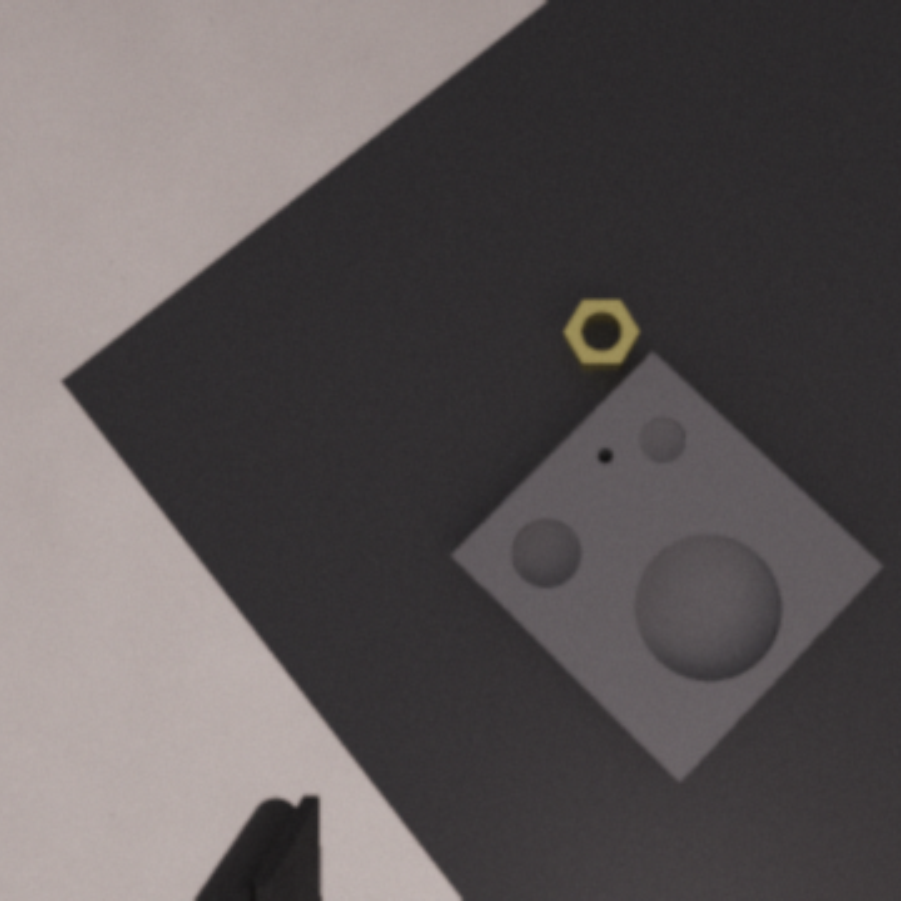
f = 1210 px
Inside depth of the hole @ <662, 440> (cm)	0.3 cm
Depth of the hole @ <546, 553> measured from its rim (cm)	0.7 cm
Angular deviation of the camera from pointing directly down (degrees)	12 deg
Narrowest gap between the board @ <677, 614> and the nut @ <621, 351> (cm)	0.4 cm
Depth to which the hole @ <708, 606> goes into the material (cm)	1.0 cm
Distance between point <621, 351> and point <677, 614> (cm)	7.9 cm
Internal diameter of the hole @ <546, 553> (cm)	2.0 cm
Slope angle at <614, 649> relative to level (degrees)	0 deg
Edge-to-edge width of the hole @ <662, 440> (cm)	1.4 cm
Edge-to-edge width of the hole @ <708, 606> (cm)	4.2 cm
